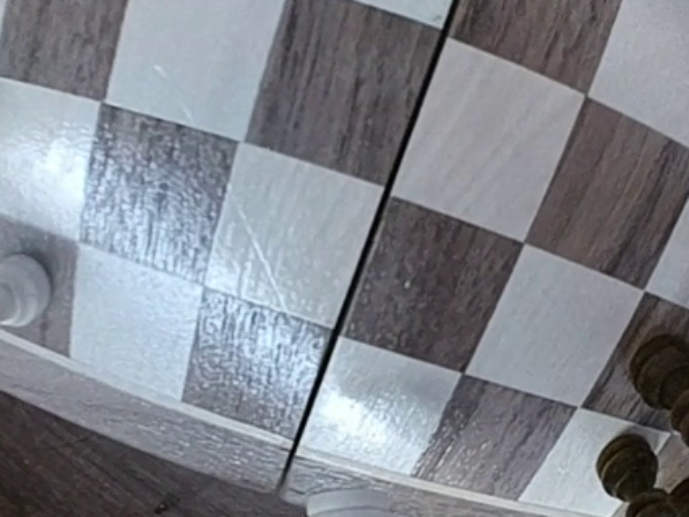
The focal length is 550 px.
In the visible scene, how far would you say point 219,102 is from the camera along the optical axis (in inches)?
3.83

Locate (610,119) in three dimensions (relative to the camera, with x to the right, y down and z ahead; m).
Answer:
(0.049, -0.027, 0.093)

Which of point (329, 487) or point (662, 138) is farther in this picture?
point (329, 487)

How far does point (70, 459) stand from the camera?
165 mm

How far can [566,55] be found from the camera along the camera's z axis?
8.9 centimetres

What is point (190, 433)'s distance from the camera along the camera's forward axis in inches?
4.87

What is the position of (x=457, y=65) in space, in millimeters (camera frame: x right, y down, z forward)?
(20, -34, 92)

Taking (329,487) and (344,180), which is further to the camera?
(329,487)

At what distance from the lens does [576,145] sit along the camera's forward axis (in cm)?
9.5

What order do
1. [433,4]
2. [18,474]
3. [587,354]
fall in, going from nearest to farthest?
1. [433,4]
2. [587,354]
3. [18,474]

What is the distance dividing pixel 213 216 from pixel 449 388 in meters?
0.061

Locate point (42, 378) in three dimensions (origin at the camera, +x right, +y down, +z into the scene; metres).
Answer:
(-0.076, 0.029, 0.123)

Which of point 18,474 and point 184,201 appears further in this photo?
point 18,474

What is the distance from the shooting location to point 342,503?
90 mm

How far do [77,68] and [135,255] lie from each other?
0.133ft

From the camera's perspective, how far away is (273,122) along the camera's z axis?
0.321ft

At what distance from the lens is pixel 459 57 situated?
3.60 inches

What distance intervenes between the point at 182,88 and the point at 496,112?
58 millimetres

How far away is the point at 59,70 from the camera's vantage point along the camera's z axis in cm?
9.7

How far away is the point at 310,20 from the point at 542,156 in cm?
4.8

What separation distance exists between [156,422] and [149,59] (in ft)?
0.270

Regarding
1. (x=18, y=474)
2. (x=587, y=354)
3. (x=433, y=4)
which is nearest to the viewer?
(x=433, y=4)

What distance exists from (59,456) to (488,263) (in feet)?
0.512
